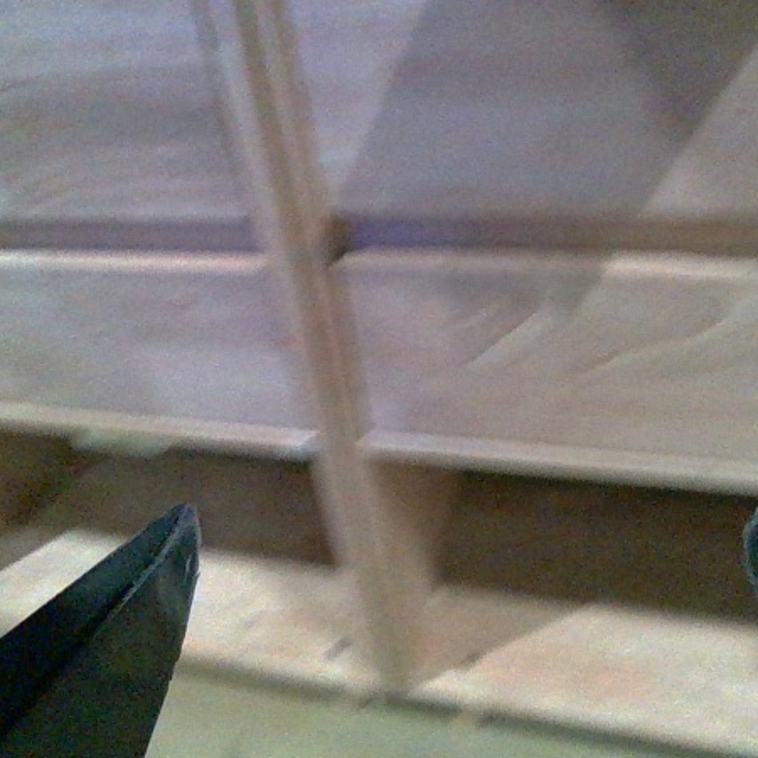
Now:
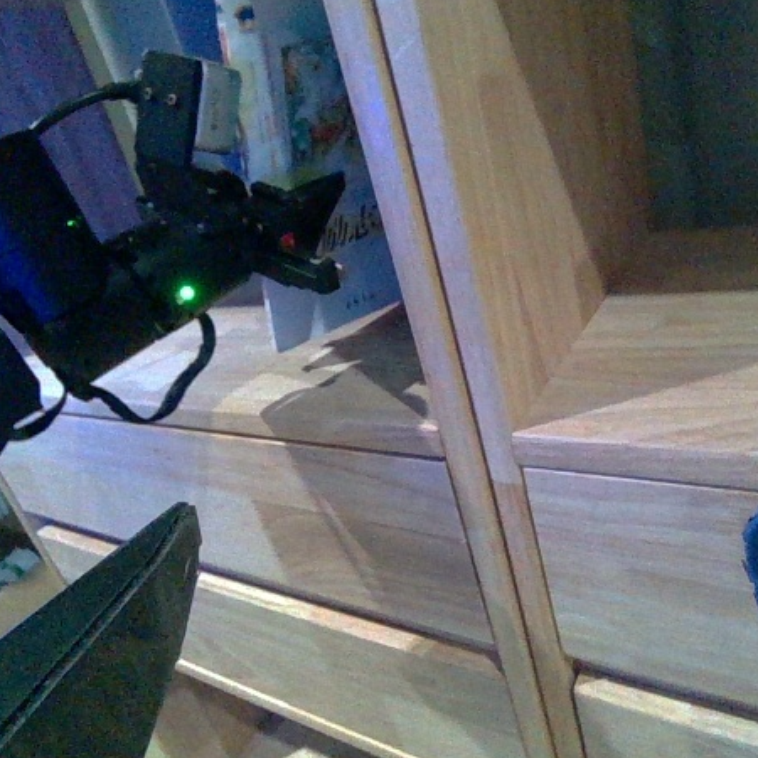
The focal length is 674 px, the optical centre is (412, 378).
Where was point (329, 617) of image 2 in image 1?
[65, 249]
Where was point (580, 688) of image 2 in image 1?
[342, 260]
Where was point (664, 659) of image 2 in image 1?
[421, 184]
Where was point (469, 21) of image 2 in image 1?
out of view
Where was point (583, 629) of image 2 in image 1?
[341, 168]
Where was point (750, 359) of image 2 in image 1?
out of view
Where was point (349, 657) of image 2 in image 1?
[94, 299]
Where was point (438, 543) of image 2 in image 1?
[180, 83]
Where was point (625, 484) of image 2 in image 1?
out of view
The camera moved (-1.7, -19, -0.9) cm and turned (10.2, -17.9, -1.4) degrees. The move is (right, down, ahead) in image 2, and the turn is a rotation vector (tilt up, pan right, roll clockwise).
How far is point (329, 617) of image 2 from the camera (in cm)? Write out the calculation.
In image 1: (65, 249)
Lens distortion: small
Without the rotation = (65, 249) rotated by (-10.2, 17.9, 1.4) degrees = (306, 373)
Disparity in y = 373 - 617 = -244 px
Pixels from centre = 373 - 378 = -5 px
Depth = (focal length * move down - pixels from centre * move ahead) / disparity = (674 * (-19) - (-5) * (-0.9)) / (-244) = (-12806 - 4.5) / (-244) = -12810.5 / (-244) = 52.5 cm
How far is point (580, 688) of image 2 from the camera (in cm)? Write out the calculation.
In image 1: (342, 260)
Lens distortion: small
Without the rotation = (342, 260) rotated by (-10.2, 17.9, 1.4) degrees = (556, 382)
Disparity in y = 382 - 688 = -306 px
Pixels from centre = 382 - 378 = 4 px
Depth = (focal length * move down - pixels from centre * move ahead) / disparity = (674 * (-19) - 4 * (-0.9)) / (-306) = (-12806 - (-3.6)) / (-306) = -12802.4 / (-306) = 41.8 cm
